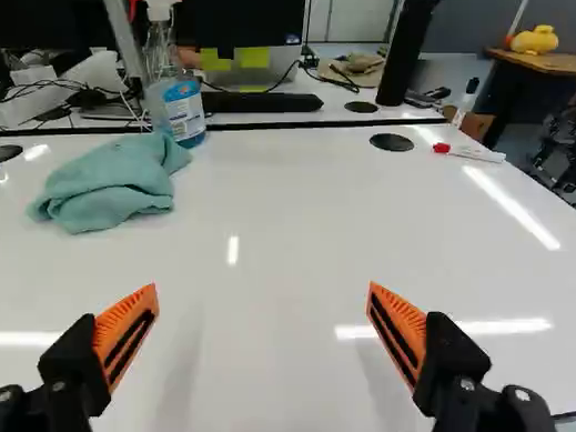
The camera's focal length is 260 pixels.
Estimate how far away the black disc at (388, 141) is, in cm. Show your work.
True size ≈ 8.8 cm
Edges: (370, 139), (413, 145)
Size in the image = √((413 - 370)² + (145 - 139)²) = 43 px
Distance = focal length × true size / size in the image = 260 × 8.8 / 43 = 53.2 cm
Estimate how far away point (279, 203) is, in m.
0.406
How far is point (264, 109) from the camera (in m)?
0.708
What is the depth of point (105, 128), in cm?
63.1
